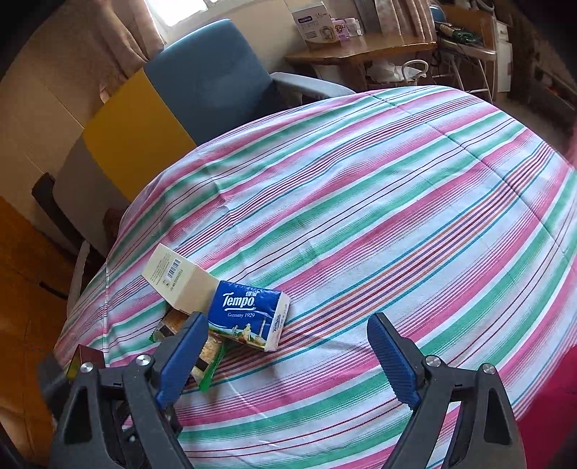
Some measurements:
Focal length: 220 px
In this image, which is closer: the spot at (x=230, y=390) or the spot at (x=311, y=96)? The spot at (x=230, y=390)
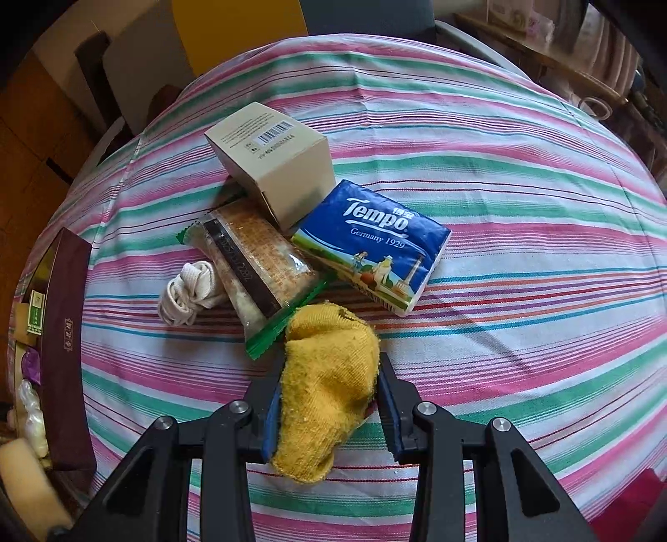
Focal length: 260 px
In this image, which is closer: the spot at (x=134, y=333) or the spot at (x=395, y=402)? The spot at (x=395, y=402)
